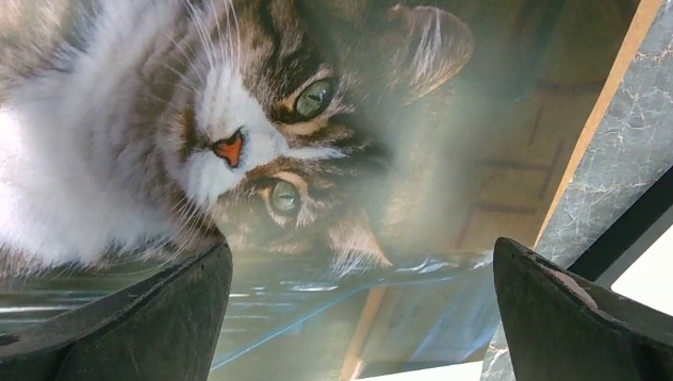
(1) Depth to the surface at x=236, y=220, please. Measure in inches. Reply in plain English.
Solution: In this image, the depth of the surface at x=236, y=220 is roughly 6.0 in.
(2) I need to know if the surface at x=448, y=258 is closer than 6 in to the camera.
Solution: no
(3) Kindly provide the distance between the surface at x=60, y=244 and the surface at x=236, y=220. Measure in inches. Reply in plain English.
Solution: The Euclidean distance from the surface at x=60, y=244 to the surface at x=236, y=220 measures 2.0 in.
